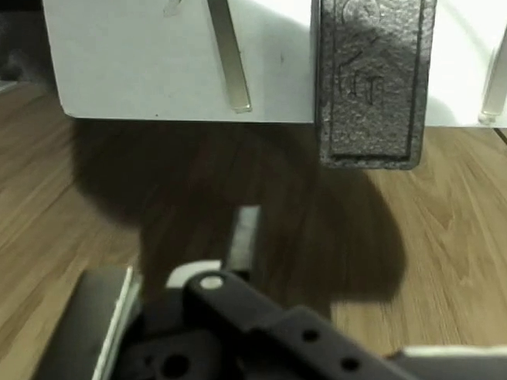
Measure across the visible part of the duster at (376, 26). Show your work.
Real size ≈ 5.1 cm
Edges: (313, 24), (432, 29)
Size in pixels = √((432 − 313)² + (29 − 24)²) = 119 px
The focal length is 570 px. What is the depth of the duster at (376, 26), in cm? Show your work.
Depth = focal length × real size ÷ size in pixels = 570 × 5.1 ÷ 119 = 24.4 cm
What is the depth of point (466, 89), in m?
0.274
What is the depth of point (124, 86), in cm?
30.0
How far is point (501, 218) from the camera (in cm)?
67.2
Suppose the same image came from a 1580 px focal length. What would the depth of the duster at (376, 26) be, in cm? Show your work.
Depth = focal length × real size ÷ size in pixels = 1580 × 5.1 ÷ 119 = 67.7 cm
